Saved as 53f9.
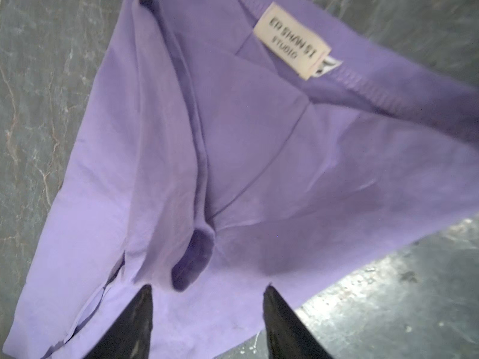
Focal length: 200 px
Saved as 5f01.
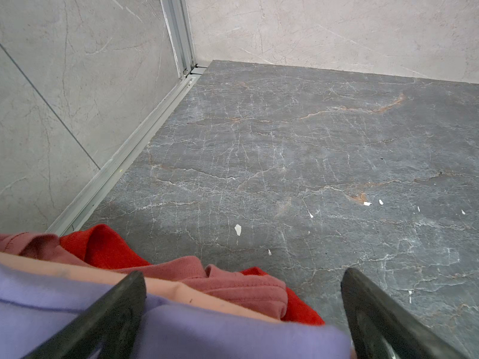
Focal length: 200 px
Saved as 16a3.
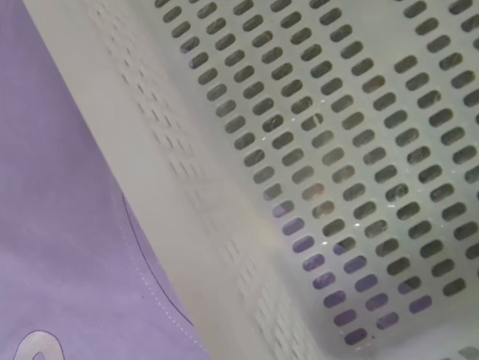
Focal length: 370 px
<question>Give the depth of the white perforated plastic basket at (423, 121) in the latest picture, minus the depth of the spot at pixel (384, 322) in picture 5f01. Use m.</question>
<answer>0.146 m</answer>
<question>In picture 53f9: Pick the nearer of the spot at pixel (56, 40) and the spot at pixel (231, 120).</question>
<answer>The spot at pixel (231, 120)</answer>
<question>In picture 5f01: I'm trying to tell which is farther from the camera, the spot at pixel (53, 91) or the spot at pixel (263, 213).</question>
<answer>The spot at pixel (53, 91)</answer>
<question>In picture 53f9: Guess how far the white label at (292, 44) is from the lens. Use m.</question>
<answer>0.113 m</answer>
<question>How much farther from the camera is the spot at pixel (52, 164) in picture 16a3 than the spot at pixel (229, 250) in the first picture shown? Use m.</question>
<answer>0.059 m</answer>
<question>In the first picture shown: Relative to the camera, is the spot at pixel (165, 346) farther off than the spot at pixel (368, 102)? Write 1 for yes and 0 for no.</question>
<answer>1</answer>
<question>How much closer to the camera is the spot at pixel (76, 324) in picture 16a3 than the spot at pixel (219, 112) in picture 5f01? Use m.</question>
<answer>0.104 m</answer>
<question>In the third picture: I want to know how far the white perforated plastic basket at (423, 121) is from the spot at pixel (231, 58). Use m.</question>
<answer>0.095 m</answer>
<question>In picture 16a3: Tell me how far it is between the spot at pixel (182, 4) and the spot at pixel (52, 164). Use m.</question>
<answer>0.110 m</answer>
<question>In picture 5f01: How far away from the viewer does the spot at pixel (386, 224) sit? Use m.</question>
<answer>0.182 m</answer>
